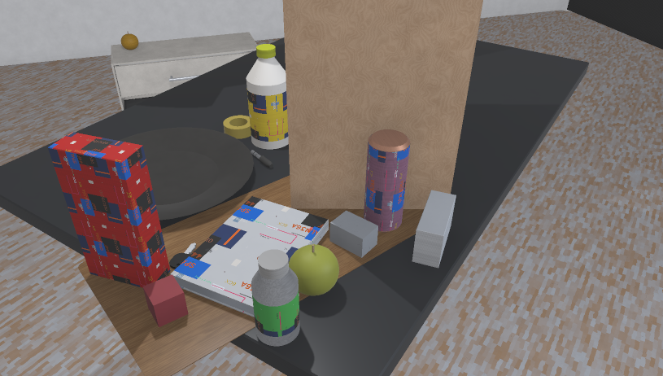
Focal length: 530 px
The nearer to the camera, of the block at (x=434, y=229) and the bottle at (x=276, y=299), is the bottle.
Measured from the camera, the closer of the spot at (x=411, y=45) and the spot at (x=89, y=351) is the spot at (x=411, y=45).
Between the book at (x=241, y=248) and the block at (x=434, y=229), the distance is 240 mm.
The spot at (x=518, y=263) is at a depth of 1910 mm.
From the lens, the book at (x=241, y=248) is about 665 mm away.
